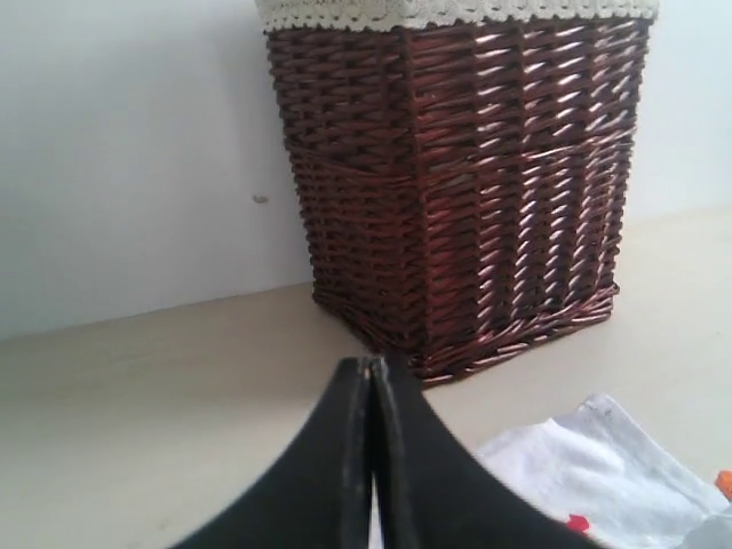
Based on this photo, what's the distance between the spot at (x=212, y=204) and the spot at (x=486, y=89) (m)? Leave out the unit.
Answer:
0.364
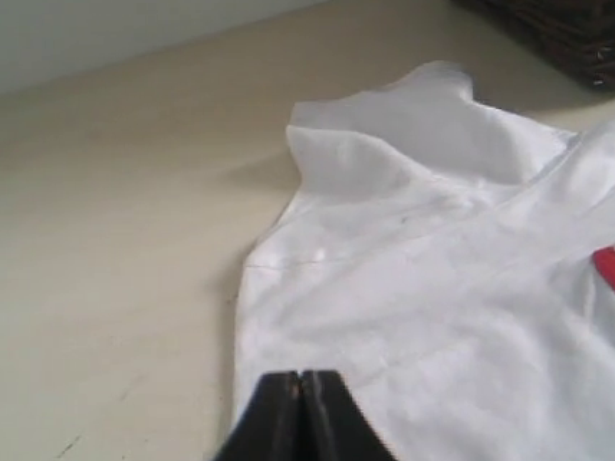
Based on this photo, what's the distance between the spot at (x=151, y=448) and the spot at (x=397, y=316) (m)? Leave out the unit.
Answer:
0.125
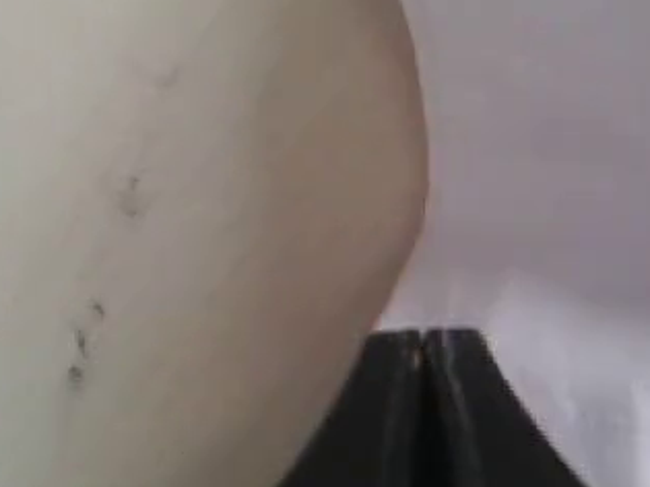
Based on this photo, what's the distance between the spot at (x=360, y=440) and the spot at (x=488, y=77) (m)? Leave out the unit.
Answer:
0.099
